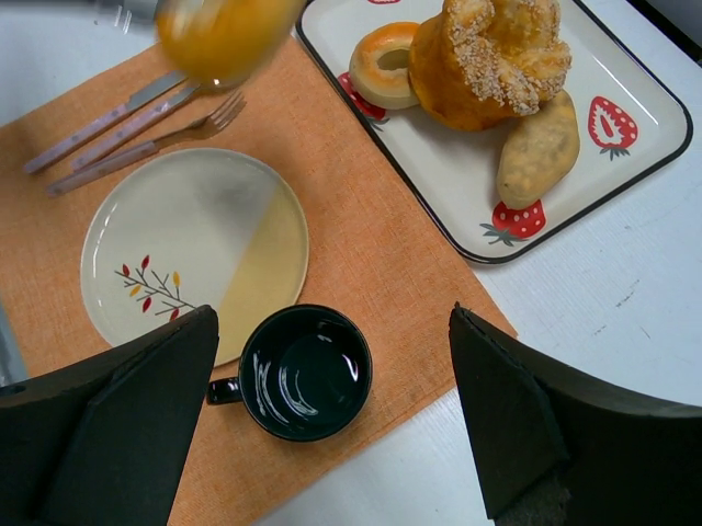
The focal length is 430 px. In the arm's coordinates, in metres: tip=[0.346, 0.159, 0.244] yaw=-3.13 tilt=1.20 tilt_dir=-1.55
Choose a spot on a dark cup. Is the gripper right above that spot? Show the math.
Dark cup: pixel (305, 366)
Going straight down, the gripper lands at: (350, 369)
Error right in the picture ≈ -0.037 m
Error up in the picture ≈ 0.002 m
Picture right, in the arm's axes = (cos(yaw), sin(yaw)) = (cos(-3.13), sin(-3.13)) = (-1.000, -0.012)
Picture up, in the arm's axes = (-sin(yaw), cos(yaw)) = (0.012, -1.000)
Move = error right × picture right + error up × picture up = -0.037 × (-1.000, -0.012) + 0.002 × (0.012, -1.000) = (0.037, -0.002) m
Goal = tip + move = (0.346, 0.159) + (0.037, -0.002) = (0.383, 0.157) m
Length of the move = √(0.037² + (-0.002)²) = 0.037 m
Lined up (within 0.02 m)? 0.037 ≥ 0.02, so no
